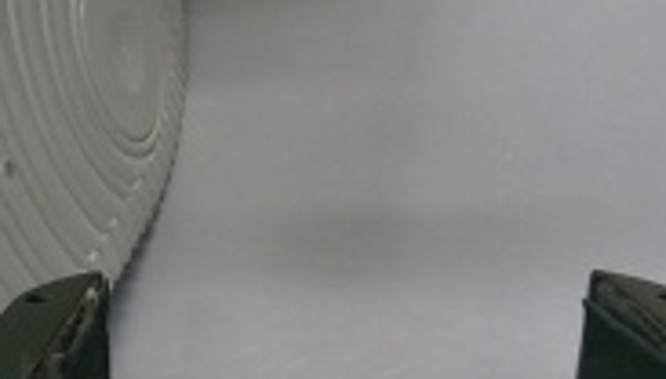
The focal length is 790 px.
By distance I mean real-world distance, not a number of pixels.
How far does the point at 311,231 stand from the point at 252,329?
0.025 m

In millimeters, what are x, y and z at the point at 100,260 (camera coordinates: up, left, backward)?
(-13, 44, -146)

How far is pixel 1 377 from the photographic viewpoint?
70 millimetres

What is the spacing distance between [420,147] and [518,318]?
4.7 centimetres

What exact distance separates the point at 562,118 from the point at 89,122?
9.5cm

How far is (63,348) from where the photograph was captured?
7.9 centimetres

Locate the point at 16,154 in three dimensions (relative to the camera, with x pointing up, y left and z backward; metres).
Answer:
(0.006, 0.051, -0.125)

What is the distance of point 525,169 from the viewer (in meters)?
0.162

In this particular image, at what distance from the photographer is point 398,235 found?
159mm

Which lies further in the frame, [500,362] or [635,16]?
[635,16]

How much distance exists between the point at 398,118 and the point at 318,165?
0.82 inches

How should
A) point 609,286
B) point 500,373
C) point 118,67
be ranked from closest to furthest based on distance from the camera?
point 609,286
point 500,373
point 118,67

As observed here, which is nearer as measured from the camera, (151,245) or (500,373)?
(500,373)

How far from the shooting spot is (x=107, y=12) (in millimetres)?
161

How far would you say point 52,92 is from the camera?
0.453ft

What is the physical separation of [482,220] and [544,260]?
1.5 centimetres

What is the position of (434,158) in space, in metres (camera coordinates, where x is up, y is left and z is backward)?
(0.006, -0.021, -0.170)

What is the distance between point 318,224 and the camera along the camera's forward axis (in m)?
0.166

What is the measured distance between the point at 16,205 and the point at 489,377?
83mm

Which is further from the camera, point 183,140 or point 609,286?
point 183,140

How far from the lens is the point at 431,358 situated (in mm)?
140

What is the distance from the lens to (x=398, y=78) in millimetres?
188

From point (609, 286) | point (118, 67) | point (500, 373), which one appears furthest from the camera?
point (118, 67)
